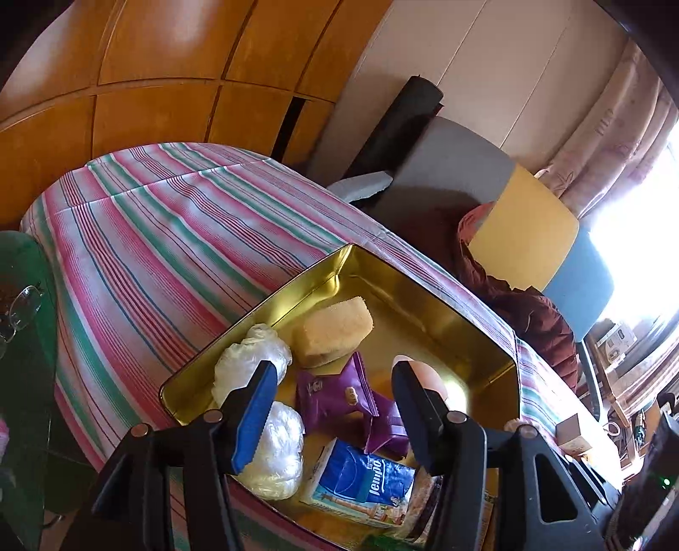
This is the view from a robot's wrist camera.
- If you measured from the camera, would point (405, 246) or point (272, 446) be closer? Tell me briefly.
- Point (272, 446), by the look of it.
- Report the point-to-point distance between point (405, 246) and point (437, 282). No need to be exact. Tell me briefly.
- Looks like 97mm.
- Is point (437, 282) more distant from the camera than 200mm?
- Yes.
- Please tell me the depth of point (139, 134) as seen from the camera. No need to be exact. Tell me briefly.
- 420mm.
- If I drew a straight line from point (272, 446) to point (267, 189), how long would it be? No need to be exact. Tell me briefly.
- Straight line: 431mm.
- Point (273, 252) and point (267, 189): which is further from the camera? Answer in a sentence.
- I think point (267, 189).
- From point (108, 282), how far is point (139, 134)? No need to be exact. Tell me briefly.
- ~521mm
- Say the depth of point (108, 282). No need to be exact. Answer in a sentence.
- The depth is 193mm.
